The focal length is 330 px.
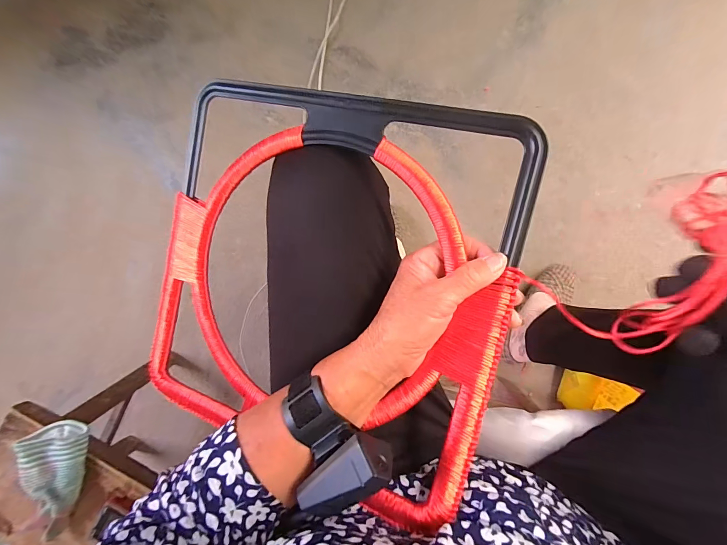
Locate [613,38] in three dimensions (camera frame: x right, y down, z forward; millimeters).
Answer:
(579, -543, 729)

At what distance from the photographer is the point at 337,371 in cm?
25.6

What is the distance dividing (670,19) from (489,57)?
41.3cm

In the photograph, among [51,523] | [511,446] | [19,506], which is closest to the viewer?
[511,446]

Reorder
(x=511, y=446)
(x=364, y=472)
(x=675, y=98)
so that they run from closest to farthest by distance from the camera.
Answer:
1. (x=364, y=472)
2. (x=511, y=446)
3. (x=675, y=98)

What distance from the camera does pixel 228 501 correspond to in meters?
0.25

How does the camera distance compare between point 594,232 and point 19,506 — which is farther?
point 594,232

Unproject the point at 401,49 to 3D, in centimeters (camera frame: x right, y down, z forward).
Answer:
(9.2, -53.6, 77.7)

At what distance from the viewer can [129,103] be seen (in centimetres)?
82.2

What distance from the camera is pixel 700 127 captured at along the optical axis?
0.71 m

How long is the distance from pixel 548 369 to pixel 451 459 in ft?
1.95

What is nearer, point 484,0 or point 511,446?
point 511,446

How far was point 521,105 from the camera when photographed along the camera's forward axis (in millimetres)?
754

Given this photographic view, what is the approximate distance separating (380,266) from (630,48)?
0.89 metres

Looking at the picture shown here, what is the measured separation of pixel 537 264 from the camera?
2.415 feet

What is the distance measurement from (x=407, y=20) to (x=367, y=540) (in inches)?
38.12

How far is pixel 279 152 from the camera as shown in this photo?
1.003 ft

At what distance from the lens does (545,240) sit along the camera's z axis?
2.431 feet

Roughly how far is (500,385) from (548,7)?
2.841 ft

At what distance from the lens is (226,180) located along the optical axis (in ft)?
1.07

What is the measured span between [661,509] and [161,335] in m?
0.53

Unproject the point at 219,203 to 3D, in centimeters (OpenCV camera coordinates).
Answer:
(-14.2, -6.9, 33.4)

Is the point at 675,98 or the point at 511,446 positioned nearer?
the point at 511,446
